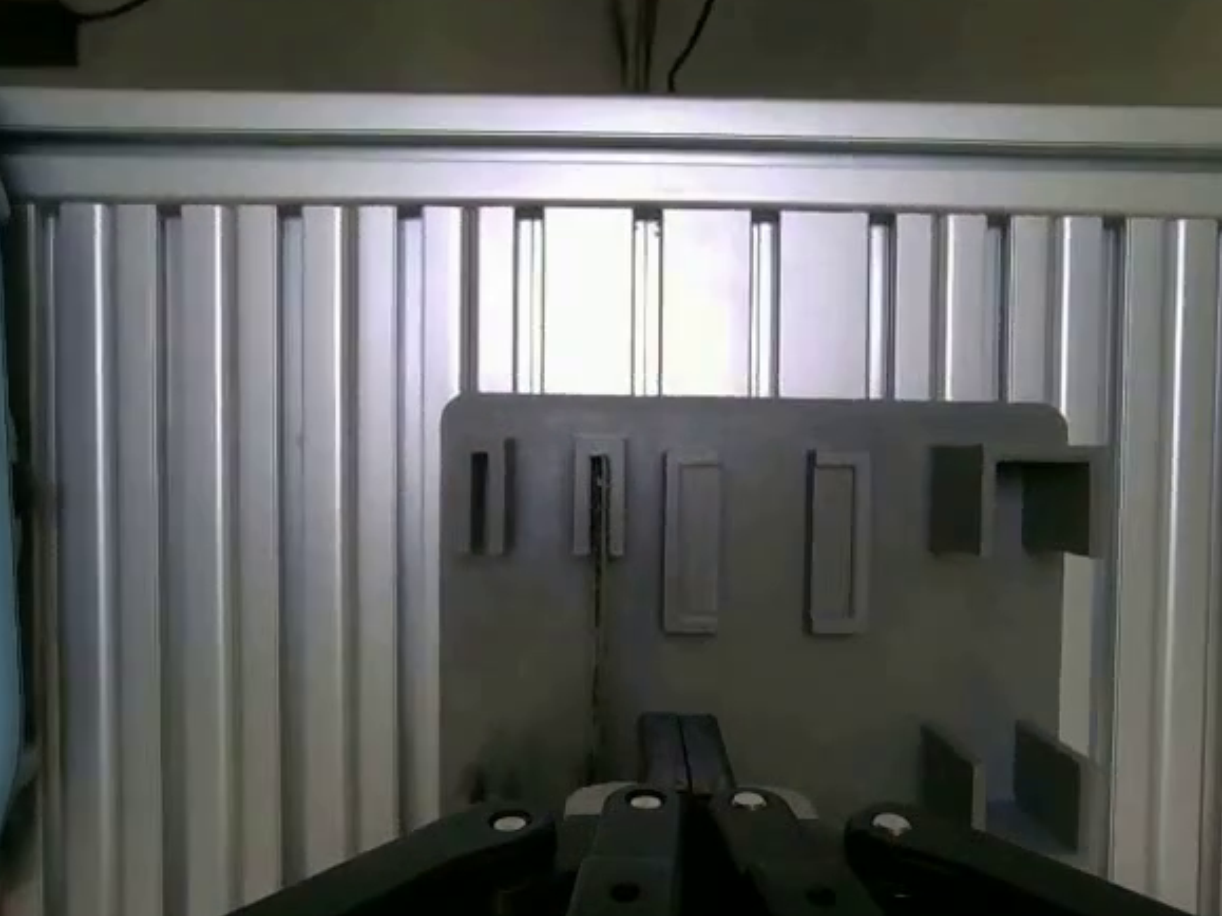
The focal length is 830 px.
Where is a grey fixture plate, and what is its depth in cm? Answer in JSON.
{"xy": [796, 613], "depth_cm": 27.3}
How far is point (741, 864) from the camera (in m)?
0.092
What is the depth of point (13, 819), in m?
0.276
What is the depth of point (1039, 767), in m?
0.262
